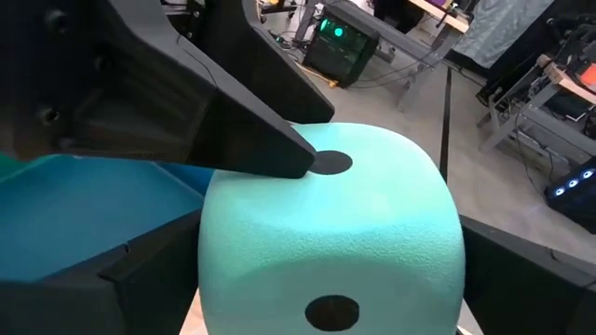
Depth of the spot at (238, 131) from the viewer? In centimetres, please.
Around 8.3 cm
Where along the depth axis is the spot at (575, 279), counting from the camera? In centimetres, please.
Around 6.1 cm
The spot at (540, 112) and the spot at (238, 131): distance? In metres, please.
Around 3.354 m
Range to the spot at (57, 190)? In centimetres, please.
Around 29.6 cm
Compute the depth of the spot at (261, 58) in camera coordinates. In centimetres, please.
Around 13.0 cm
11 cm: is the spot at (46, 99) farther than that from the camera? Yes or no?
No
